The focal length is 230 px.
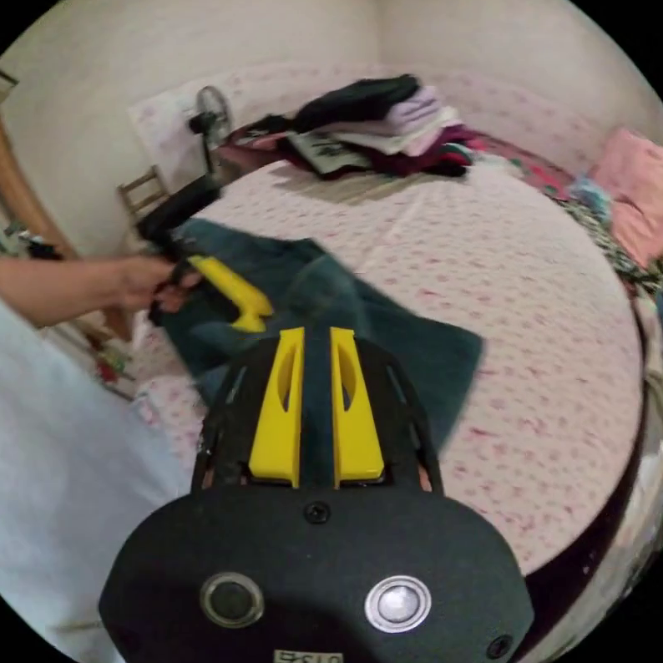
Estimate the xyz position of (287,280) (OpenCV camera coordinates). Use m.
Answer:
(-0.069, -0.081, 0.360)

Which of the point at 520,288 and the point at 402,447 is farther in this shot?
the point at 520,288

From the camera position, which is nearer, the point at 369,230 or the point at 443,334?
the point at 443,334

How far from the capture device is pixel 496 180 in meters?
0.618

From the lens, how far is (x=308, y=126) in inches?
19.16

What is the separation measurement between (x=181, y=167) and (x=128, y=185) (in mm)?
427

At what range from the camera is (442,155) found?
53.8 centimetres

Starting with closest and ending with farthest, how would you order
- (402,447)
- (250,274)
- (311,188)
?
(402,447) < (250,274) < (311,188)

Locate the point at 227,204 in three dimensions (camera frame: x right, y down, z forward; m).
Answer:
(-0.300, -0.377, 0.587)

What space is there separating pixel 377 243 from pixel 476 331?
0.785 ft

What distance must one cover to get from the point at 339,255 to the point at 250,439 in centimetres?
39.2

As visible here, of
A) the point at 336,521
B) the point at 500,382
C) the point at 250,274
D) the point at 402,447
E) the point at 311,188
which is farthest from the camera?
the point at 311,188

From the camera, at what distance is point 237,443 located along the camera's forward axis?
2.50 inches

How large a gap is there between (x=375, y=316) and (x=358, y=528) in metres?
0.283

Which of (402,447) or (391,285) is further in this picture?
(391,285)

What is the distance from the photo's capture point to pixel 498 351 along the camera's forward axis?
0.295 m

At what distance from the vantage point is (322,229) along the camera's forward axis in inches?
18.35

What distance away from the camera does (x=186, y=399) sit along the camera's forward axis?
283mm

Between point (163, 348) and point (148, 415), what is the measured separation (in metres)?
0.116

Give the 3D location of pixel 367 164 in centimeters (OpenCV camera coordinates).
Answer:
(11.6, -49.4, 59.4)

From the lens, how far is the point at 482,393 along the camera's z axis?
266mm

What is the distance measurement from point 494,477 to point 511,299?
0.289 meters

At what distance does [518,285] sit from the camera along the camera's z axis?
36.0 centimetres
